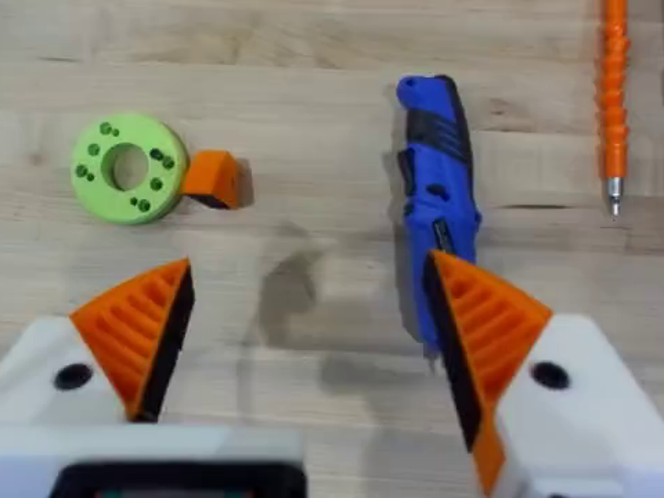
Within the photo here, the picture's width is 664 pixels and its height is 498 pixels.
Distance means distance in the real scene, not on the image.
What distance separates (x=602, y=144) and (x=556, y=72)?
6.7 cm

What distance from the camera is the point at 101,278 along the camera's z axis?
0.401 metres

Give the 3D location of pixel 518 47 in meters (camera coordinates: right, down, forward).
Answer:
(0.148, -0.162, 0.414)

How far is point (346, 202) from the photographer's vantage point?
1.335 feet

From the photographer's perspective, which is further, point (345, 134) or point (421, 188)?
point (345, 134)

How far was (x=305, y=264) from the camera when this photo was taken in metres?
0.405

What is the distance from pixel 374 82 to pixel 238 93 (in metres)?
0.111

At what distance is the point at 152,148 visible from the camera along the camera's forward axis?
385 mm

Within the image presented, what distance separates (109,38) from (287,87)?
0.155m

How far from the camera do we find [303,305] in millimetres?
404

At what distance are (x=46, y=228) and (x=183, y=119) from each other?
0.145 meters

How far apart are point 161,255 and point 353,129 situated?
186 mm

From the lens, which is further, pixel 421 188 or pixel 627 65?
pixel 627 65

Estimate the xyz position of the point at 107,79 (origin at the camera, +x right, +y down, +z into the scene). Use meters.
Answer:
(-0.187, -0.141, 0.407)

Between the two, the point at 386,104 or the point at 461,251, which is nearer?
the point at 461,251

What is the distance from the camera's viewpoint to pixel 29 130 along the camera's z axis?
15.91 inches

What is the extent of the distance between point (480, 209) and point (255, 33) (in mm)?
232

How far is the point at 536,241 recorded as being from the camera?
0.409m

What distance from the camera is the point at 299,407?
0.401 meters

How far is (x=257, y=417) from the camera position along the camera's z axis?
0.400 metres

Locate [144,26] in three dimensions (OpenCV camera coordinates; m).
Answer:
(-0.156, -0.185, 0.409)
